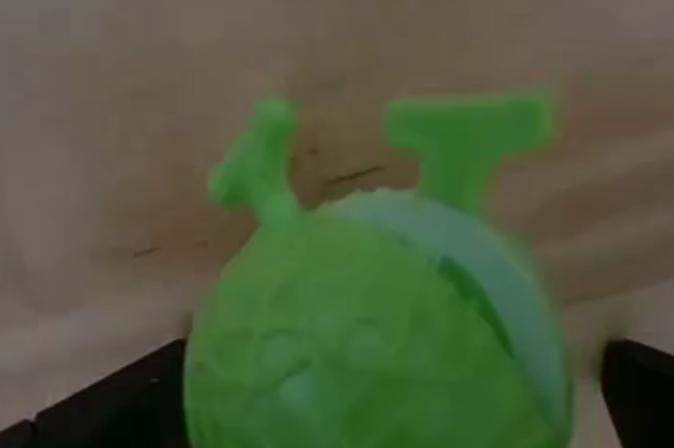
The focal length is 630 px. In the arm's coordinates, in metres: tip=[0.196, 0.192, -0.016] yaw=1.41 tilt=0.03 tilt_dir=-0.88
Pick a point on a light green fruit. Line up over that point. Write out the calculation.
Light green fruit: at (378, 385)
Going straight down, the gripper lands at: (408, 376)
Error right in the image: about -0.006 m
Error up in the image: about 0.020 m
Image right, in the arm's axes = (cos(yaw), sin(yaw)) = (cos(1.41), sin(1.41)) = (0.160, 0.987)
Image up, in the arm's axes = (-sin(yaw), cos(yaw)) = (-0.987, 0.160)
Move = error right * image right + error up * image up = -0.006 * (0.160, 0.987) + 0.020 * (-0.987, 0.160) = (-0.021, -0.003) m
New position = tip + move = (0.196, 0.192) + (-0.021, -0.003) = (0.175, 0.189) m
Length of the move = sqrt((-0.021)^2 + (-0.003)^2) = 0.021 m
Lined up already (within 0.02 m)? 0.021 >= 0.02, so no
